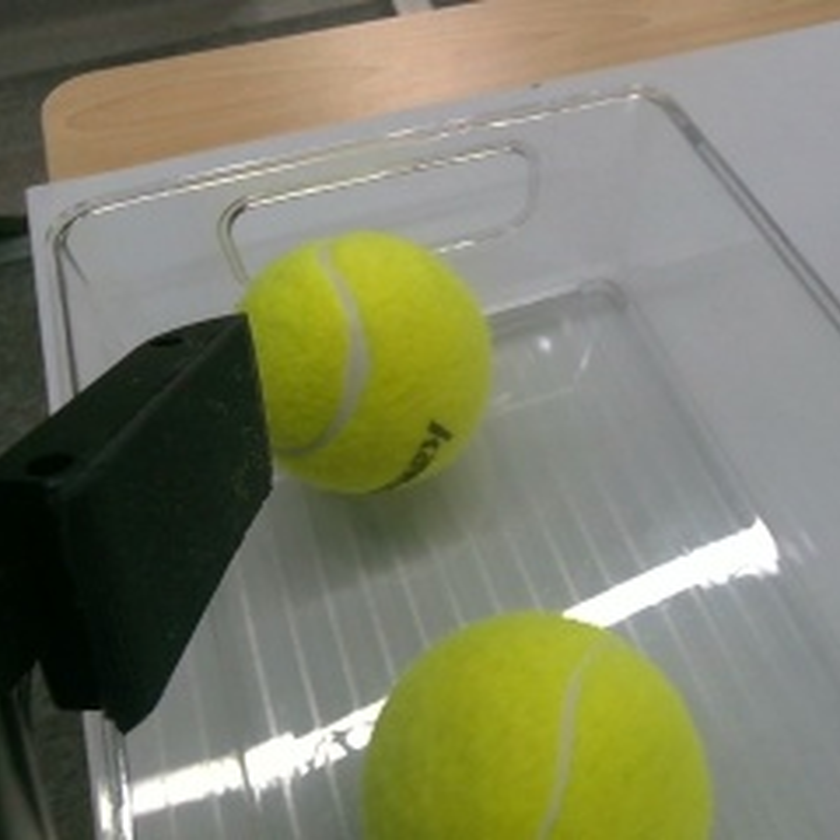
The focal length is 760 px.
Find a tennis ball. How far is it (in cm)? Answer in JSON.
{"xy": [537, 740], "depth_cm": 13.1}
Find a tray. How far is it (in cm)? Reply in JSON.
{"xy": [677, 334], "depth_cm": 25.1}
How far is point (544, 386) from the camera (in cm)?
23.5
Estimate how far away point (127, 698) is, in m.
0.069
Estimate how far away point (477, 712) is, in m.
0.134
